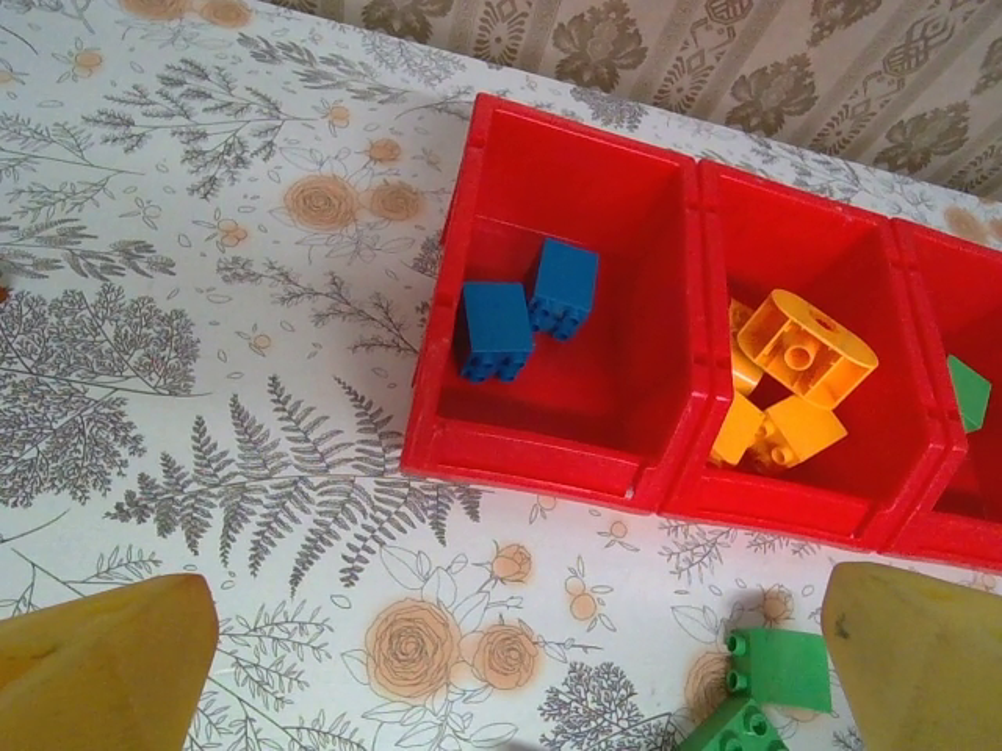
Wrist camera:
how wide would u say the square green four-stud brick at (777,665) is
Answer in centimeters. 4.1 centimeters
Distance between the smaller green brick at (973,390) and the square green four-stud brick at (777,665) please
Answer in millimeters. 220 millimeters
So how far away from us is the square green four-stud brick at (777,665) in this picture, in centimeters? 27.2 centimeters
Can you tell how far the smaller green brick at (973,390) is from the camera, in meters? 0.363 meters
